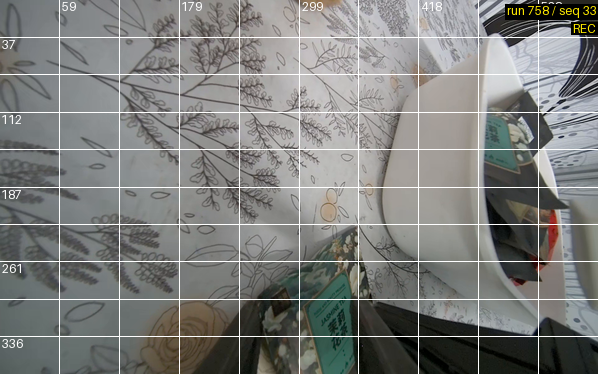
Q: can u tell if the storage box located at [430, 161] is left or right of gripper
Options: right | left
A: right
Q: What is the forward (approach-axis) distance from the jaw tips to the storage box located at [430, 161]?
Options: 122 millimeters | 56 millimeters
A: 56 millimeters
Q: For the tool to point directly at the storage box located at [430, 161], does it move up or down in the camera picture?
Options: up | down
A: up
